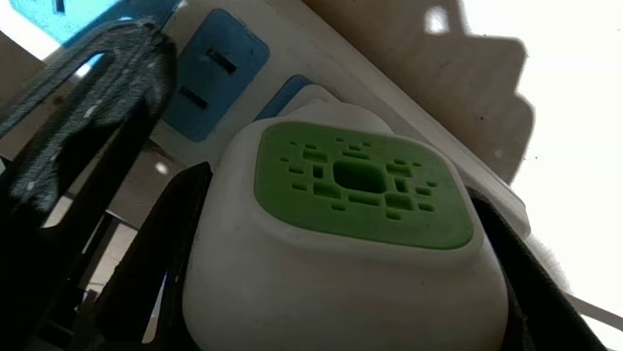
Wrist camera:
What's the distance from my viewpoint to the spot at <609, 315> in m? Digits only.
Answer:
0.218
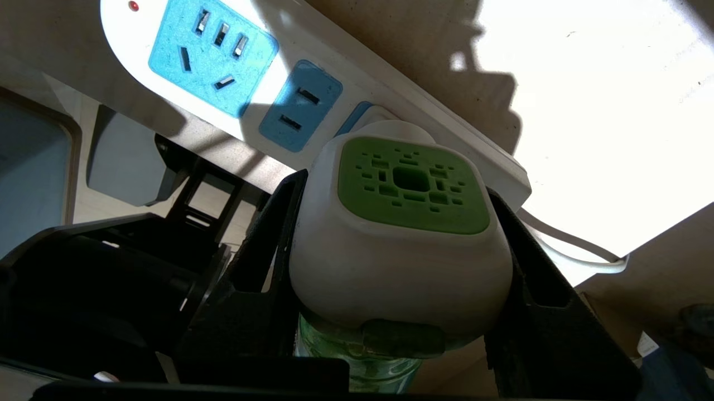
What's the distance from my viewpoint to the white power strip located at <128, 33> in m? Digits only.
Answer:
0.120
